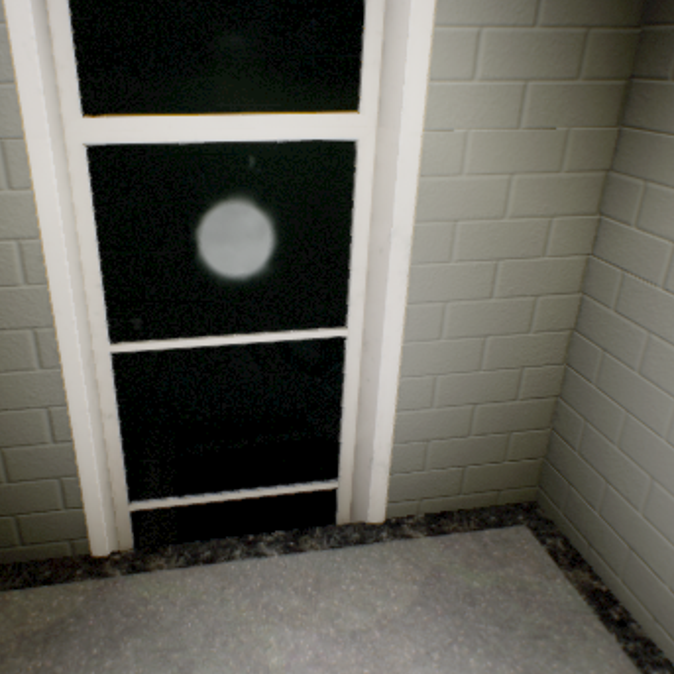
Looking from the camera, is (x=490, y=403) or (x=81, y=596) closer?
(x=81, y=596)

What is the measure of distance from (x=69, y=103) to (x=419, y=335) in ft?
5.17

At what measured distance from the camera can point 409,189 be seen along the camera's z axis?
233 cm

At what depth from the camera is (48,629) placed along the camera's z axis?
2294 millimetres

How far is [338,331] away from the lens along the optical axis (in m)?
2.72

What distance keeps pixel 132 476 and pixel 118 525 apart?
0.26m

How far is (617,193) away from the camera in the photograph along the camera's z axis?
2506 mm

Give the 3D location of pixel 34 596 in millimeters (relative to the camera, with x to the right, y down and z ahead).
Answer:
(-1232, 1053, 2429)

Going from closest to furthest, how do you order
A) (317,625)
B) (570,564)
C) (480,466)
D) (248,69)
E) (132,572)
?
(248,69), (317,625), (132,572), (570,564), (480,466)

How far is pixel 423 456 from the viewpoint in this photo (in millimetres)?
2911

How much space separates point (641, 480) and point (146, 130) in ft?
7.33

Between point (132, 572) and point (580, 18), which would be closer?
point (580, 18)

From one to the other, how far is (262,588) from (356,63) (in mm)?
2077

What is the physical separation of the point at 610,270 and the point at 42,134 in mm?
2132

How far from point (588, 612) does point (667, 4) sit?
223 cm

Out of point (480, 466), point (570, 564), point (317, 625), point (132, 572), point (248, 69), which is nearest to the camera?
point (248, 69)

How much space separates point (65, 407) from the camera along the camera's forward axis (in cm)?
235

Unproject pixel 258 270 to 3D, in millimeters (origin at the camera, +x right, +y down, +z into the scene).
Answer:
(-328, -269, 2527)

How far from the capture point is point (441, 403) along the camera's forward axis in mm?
2809

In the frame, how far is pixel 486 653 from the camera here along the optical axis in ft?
7.80

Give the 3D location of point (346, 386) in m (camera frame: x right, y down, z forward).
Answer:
(0.03, 0.22, 2.83)

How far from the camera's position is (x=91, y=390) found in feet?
7.88
